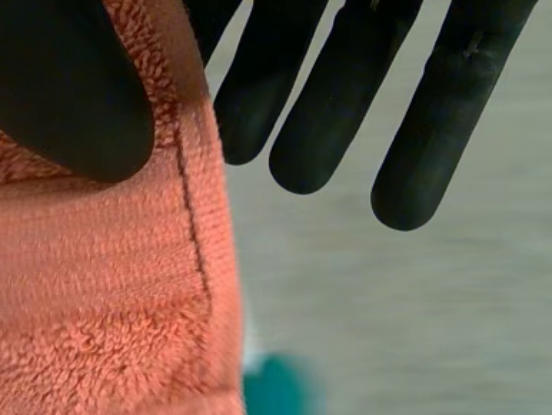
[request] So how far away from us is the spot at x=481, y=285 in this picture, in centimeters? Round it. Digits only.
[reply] 58
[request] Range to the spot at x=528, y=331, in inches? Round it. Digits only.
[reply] 23
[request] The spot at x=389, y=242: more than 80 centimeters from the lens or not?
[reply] no
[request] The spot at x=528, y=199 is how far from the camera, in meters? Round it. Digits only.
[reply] 0.56
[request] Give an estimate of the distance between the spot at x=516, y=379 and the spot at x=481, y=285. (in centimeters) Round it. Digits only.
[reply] 10
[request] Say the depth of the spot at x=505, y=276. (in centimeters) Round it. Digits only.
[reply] 58
